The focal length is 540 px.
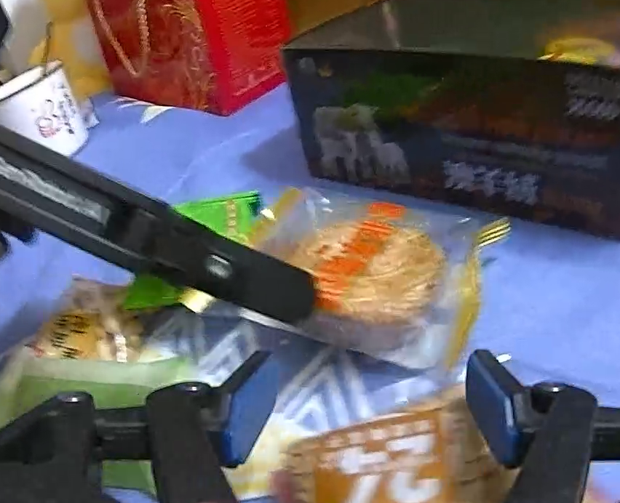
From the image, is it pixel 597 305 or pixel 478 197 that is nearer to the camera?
pixel 597 305

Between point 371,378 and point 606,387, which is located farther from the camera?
point 371,378

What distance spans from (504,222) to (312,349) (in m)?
0.12

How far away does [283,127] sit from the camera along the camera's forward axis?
16.14 inches

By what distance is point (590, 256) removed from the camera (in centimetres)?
23.0

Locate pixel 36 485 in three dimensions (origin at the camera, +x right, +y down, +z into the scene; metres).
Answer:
(-0.037, 0.031, 0.060)

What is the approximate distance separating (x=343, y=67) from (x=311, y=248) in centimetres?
13.4

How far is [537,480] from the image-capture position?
6.3cm

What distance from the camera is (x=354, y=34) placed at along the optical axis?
344 millimetres

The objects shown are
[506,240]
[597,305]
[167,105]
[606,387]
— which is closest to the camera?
[606,387]

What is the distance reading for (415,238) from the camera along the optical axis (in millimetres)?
192

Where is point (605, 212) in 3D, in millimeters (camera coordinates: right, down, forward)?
(142, -18, 233)

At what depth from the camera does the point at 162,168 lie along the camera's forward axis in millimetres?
405

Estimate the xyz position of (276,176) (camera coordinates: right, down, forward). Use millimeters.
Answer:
(-23, -49, 355)

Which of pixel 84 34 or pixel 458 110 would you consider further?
pixel 84 34

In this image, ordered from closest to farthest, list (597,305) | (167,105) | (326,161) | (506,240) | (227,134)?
1. (597,305)
2. (506,240)
3. (326,161)
4. (227,134)
5. (167,105)

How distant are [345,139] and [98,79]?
0.42m

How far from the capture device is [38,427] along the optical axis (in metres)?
0.08

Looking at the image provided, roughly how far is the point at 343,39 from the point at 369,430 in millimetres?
255

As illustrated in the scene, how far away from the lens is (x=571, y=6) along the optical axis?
1.011ft

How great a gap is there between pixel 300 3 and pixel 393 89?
290 mm

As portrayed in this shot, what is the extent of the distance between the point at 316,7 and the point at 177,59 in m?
0.14

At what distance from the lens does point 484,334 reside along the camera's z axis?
209 millimetres
